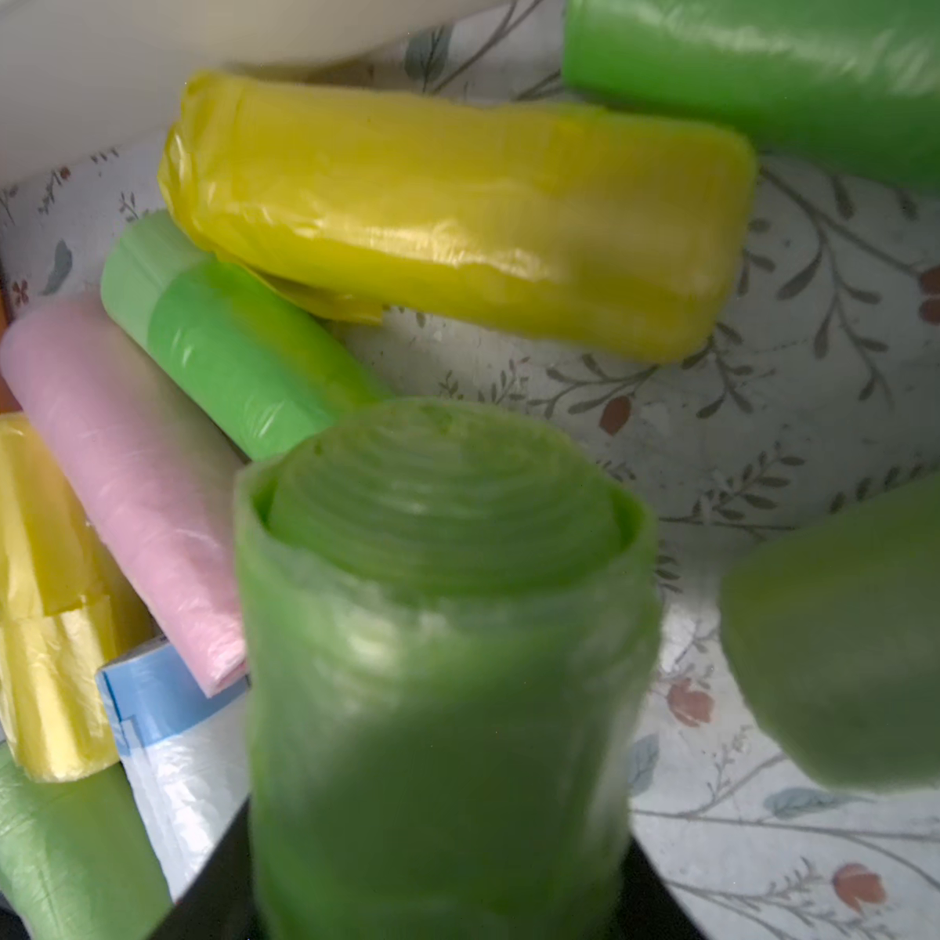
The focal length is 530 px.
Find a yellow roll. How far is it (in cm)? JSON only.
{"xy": [539, 220], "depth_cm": 11.4}
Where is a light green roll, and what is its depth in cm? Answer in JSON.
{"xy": [74, 866], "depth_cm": 20.8}
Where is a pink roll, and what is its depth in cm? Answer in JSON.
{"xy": [147, 461], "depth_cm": 16.6}
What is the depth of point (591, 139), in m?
0.113
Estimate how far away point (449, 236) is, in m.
0.122
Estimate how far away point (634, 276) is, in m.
0.109
